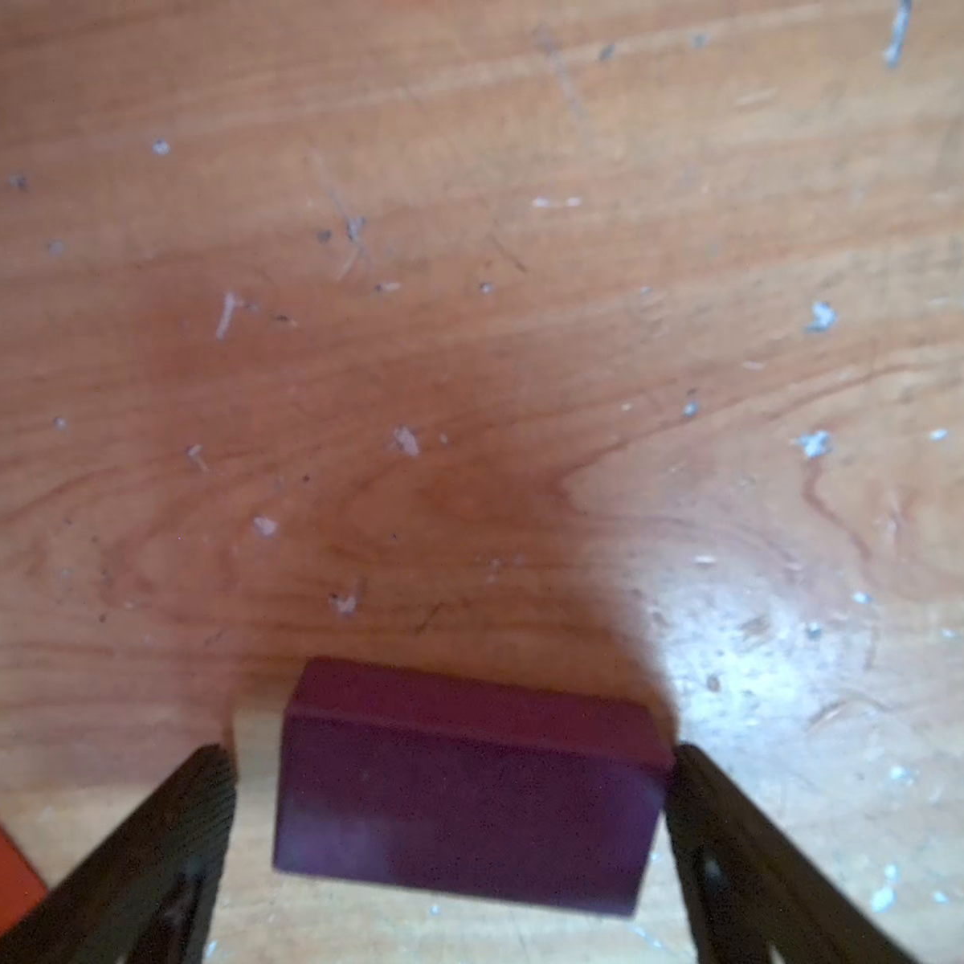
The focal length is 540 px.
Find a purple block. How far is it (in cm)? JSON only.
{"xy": [453, 785], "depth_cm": 8.2}
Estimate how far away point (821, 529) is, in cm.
8.8
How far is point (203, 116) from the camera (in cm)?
7.6
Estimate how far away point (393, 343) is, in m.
0.082
